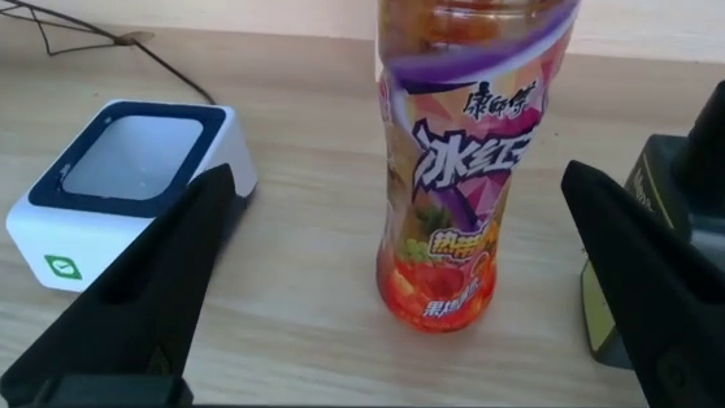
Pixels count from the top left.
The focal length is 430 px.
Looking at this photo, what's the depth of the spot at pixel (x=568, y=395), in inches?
8.4in
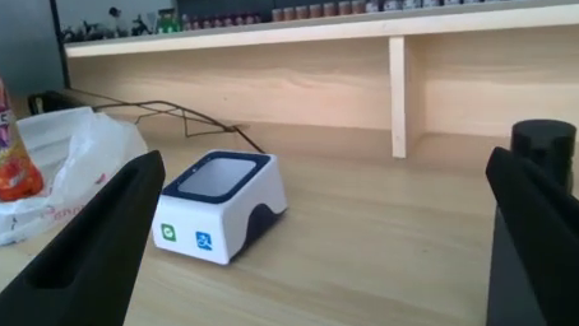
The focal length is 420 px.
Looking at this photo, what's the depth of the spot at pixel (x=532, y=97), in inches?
21.2in
